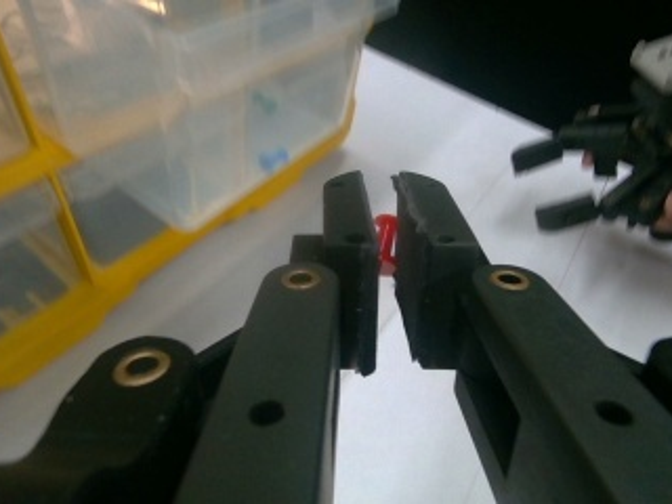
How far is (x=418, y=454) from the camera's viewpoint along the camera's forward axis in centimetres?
25.4

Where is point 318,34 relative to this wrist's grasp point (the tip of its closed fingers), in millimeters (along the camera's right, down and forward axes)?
(-14, -73, 55)

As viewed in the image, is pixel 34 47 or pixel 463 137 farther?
pixel 463 137

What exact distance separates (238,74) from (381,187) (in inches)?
11.03

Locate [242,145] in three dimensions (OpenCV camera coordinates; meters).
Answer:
(-0.036, -0.041, 0.180)

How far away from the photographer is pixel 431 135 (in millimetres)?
485

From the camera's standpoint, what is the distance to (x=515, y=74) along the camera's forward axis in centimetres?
87.0

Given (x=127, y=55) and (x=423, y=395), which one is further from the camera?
(x=423, y=395)

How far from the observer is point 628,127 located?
0.35 meters

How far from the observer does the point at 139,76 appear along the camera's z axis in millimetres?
135

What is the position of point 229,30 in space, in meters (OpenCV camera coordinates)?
(-0.030, -0.063, 0.130)

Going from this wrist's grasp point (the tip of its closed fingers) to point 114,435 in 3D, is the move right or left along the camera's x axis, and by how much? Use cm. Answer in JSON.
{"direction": "left", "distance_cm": 3.3}

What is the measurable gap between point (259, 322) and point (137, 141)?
0.12 metres

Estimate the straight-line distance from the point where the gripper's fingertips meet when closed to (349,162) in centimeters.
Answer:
33.0

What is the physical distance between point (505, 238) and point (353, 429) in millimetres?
222

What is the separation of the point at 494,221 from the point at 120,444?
396 mm

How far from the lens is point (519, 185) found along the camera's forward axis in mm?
450

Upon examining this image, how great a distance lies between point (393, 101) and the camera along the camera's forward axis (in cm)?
52.0

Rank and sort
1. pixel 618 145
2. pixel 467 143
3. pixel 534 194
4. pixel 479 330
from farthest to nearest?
1. pixel 467 143
2. pixel 534 194
3. pixel 618 145
4. pixel 479 330

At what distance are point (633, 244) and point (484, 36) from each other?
0.60m

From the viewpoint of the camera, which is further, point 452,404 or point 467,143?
point 467,143

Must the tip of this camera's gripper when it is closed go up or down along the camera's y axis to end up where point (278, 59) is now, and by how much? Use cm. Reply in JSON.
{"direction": "up", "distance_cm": 5.9}

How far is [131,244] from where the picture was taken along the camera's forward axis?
28.2cm

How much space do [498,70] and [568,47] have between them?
4.98 inches

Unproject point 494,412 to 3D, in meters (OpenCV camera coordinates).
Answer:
(0.026, 0.027, 0.075)

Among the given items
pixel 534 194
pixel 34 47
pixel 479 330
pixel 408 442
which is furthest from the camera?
pixel 534 194

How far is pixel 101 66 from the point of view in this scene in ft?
0.47
